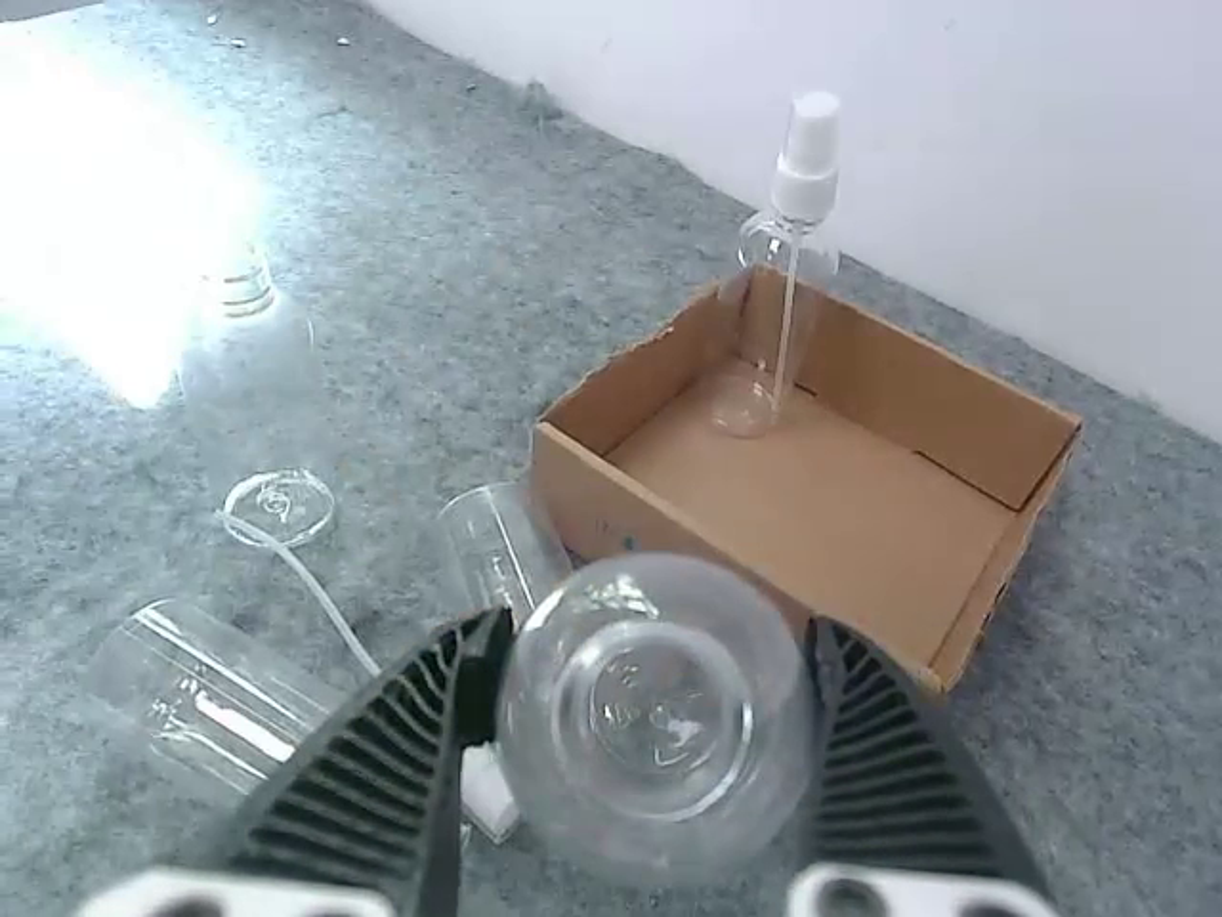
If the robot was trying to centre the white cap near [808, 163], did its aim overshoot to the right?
no
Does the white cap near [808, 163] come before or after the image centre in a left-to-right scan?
after
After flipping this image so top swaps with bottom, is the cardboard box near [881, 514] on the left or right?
right
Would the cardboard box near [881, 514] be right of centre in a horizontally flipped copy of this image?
no
